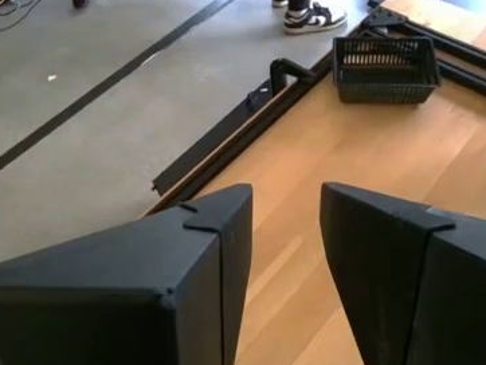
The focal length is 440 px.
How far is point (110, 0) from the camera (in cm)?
281.1
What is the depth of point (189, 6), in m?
2.642
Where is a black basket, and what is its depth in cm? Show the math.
Pixel: (384, 67)
Opposite edges: (333, 70), (438, 70)
Apparent size = 438 − 333 = 105 px
Real size ≈ 16.4 cm
Depth = focal length × real size / apparent size = 440 × 16.4 / 105 = 68.7 cm
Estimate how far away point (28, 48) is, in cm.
258.7
